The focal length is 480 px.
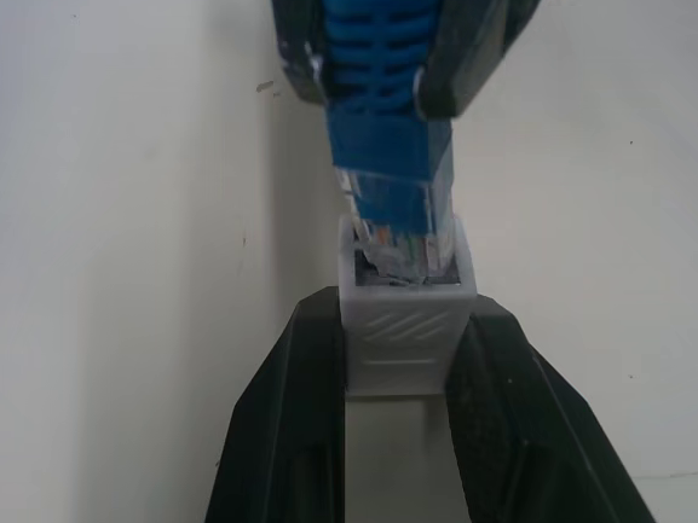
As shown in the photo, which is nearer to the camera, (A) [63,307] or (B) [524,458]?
(B) [524,458]

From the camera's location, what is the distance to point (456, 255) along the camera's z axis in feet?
0.242

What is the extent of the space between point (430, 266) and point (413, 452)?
4.2 cm

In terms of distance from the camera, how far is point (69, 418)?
3.78 inches

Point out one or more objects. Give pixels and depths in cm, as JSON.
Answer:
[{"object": "white coupler", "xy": [407, 331], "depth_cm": 7.6}]

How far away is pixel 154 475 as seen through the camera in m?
0.091

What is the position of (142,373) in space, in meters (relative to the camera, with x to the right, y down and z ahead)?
(-0.044, 0.024, 0.100)

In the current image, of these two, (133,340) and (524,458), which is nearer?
(524,458)

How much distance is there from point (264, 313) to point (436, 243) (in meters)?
0.053

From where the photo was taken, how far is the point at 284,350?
71 mm

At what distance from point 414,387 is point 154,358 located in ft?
0.182

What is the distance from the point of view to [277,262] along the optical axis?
11.2cm

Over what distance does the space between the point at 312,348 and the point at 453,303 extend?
22 millimetres

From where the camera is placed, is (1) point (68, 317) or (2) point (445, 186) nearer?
(2) point (445, 186)

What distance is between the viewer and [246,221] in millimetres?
117

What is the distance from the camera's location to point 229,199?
12.0 cm

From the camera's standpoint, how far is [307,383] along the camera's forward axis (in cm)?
6.6

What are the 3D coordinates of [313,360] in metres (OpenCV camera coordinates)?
(-0.005, 0.014, 0.069)
